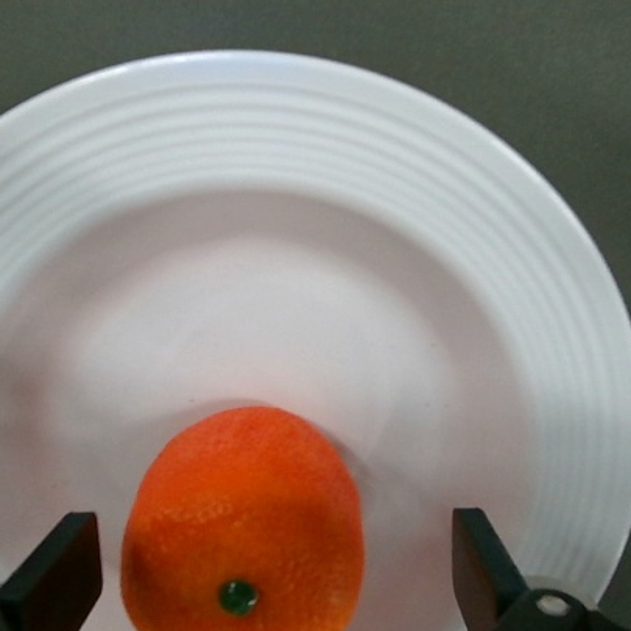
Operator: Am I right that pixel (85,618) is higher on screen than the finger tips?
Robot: No.
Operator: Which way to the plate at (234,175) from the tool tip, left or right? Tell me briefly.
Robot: Left!
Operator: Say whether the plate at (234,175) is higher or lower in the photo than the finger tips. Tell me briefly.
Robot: The plate at (234,175) is higher in the photo.
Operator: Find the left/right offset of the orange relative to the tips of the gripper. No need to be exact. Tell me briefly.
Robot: Just about 6 millimeters left.
